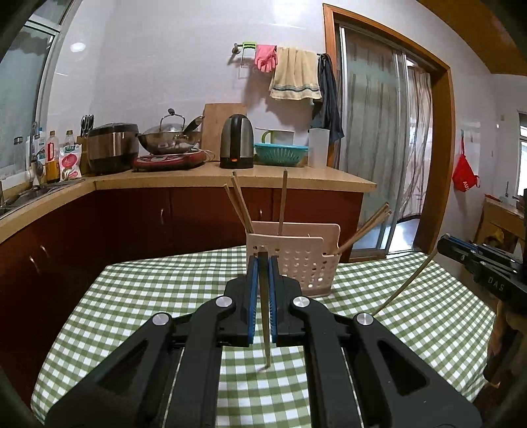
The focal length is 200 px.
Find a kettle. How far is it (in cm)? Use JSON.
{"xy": [236, 141], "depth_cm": 76.4}
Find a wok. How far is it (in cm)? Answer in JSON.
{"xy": [169, 136], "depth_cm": 74.7}
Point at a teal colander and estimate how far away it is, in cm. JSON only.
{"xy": [280, 152], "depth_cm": 92.7}
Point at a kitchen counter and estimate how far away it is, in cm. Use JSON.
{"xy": [211, 176], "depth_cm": 64.6}
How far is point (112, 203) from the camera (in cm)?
64.3
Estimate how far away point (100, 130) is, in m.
0.626
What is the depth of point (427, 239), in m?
1.654
